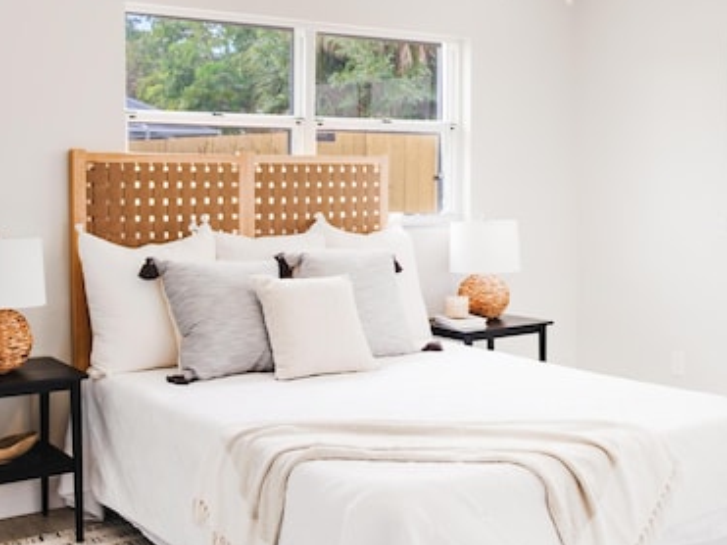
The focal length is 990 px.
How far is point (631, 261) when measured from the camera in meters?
5.54

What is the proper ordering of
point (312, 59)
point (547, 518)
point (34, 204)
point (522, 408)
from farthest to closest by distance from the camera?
point (312, 59) > point (34, 204) > point (522, 408) > point (547, 518)

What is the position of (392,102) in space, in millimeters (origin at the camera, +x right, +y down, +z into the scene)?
(155, -891, 5181)

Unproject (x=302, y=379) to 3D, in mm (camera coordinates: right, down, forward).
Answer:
(-225, 396, 3732)

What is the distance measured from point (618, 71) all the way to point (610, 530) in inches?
135

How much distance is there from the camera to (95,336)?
399cm

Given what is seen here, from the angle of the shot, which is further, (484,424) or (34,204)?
(34,204)

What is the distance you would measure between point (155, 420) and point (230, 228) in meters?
1.30

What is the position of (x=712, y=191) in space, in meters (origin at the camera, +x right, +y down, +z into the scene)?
(1.81, -0.42, 5.09)

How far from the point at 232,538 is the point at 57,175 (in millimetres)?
1876

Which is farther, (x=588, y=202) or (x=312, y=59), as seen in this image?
(x=588, y=202)

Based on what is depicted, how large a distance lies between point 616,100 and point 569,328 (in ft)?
4.45

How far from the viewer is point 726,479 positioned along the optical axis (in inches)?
121

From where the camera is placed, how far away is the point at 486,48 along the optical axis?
5385 millimetres

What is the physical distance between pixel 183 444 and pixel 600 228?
10.7ft

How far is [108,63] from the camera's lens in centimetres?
418

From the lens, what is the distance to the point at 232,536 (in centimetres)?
290

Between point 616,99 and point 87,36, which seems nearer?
point 87,36

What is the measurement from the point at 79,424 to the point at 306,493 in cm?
142

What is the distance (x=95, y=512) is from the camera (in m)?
3.98

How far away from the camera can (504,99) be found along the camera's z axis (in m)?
5.49

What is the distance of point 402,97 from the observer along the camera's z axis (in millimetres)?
5209

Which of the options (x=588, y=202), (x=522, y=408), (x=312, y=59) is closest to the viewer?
(x=522, y=408)
